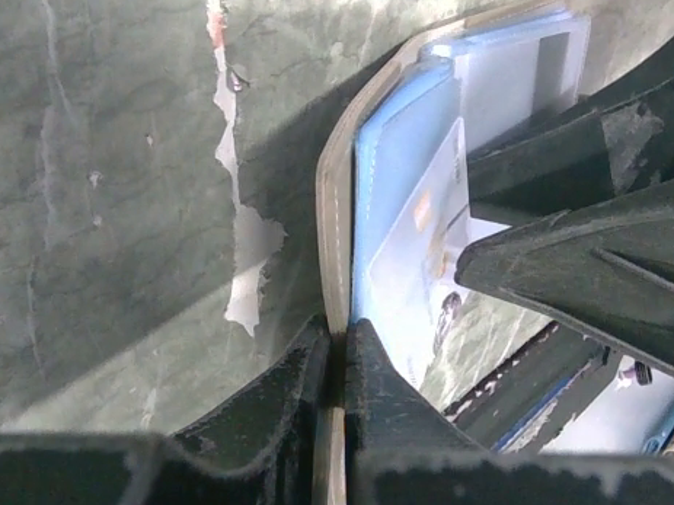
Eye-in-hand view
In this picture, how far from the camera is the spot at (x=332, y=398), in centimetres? I'd say 12.2 centimetres.
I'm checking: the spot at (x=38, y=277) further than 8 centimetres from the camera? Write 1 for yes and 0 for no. 1
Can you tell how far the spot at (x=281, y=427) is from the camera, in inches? Its depth is about 3.3 inches.
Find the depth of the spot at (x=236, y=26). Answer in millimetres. I'd say 133 millimetres.
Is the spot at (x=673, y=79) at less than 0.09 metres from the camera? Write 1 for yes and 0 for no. 0
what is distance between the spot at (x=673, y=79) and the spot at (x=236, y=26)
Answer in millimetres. Approximately 126 millimetres.
